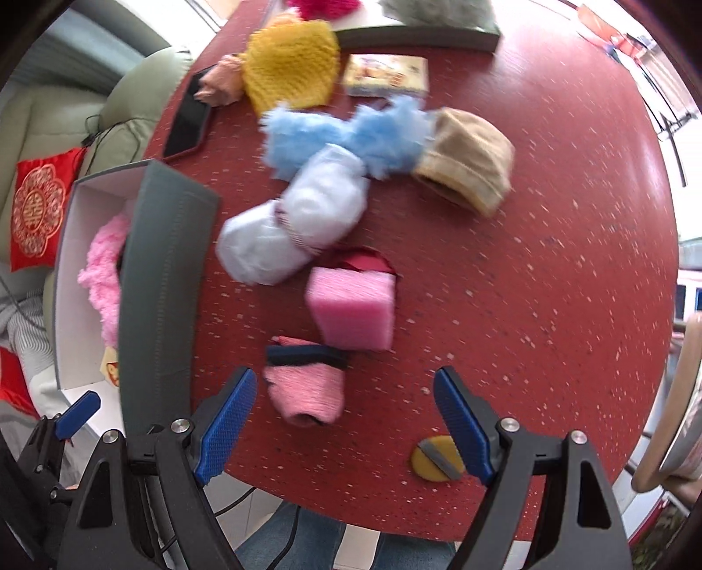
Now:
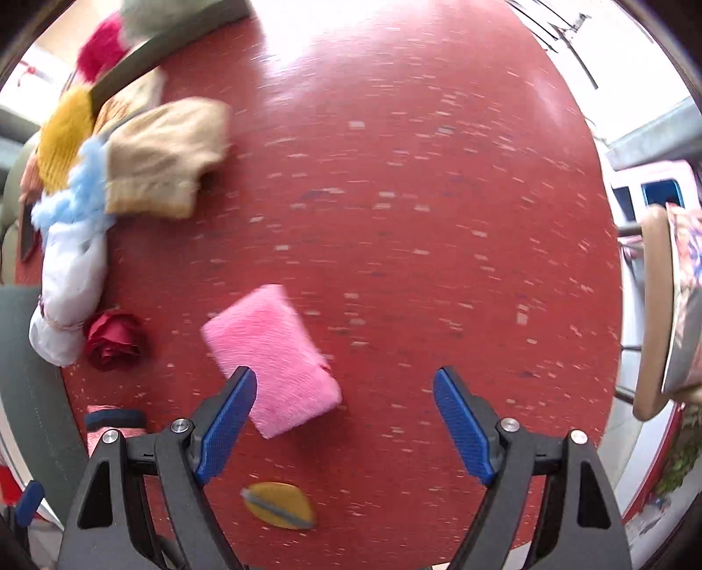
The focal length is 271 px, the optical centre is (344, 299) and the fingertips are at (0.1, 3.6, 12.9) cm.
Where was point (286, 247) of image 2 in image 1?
[532, 268]
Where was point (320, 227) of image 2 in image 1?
[551, 262]
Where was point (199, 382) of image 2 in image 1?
[434, 342]
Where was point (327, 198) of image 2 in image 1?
[557, 247]
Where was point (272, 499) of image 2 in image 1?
[442, 449]
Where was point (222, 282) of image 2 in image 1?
[482, 272]
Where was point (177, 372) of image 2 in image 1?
[416, 328]
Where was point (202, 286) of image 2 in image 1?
[466, 268]
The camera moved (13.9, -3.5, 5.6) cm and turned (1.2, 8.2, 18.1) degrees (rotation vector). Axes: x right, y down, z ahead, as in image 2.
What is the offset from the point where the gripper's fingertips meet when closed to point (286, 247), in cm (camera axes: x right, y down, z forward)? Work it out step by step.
Same point in image 1: (532, 268)
Lens distortion: too large to triangulate
Depth by eye: about 14.1 cm
Right of the camera = (x - centre x) * depth / focal length = (286 - 344) * 14.1 / 271 = -3.0 cm
Down from the camera = (y - centre y) * depth / focal length = (247 - 299) * 14.1 / 271 = -2.7 cm
Offset = (right, down, depth) - fingertips = (-3.0, -2.7, 14.1) - (0.1, 3.6, 12.9) = (-3.1, -6.3, 1.2) cm
Between the fingers? no
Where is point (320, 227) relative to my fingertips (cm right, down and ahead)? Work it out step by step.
Same point in image 1: (551, 262)
Lens distortion: too large to triangulate
Depth by eye: about 14.0 cm
Right of the camera = (x - centre x) * depth / focal length = (320 - 344) * 14.0 / 271 = -1.2 cm
Down from the camera = (y - centre y) * depth / focal length = (227 - 299) * 14.0 / 271 = -3.7 cm
Offset = (right, down, depth) - fingertips = (-1.2, -3.7, 14.0) - (0.1, 3.6, 12.9) = (-1.3, -7.3, 1.1) cm
Between the fingers? no
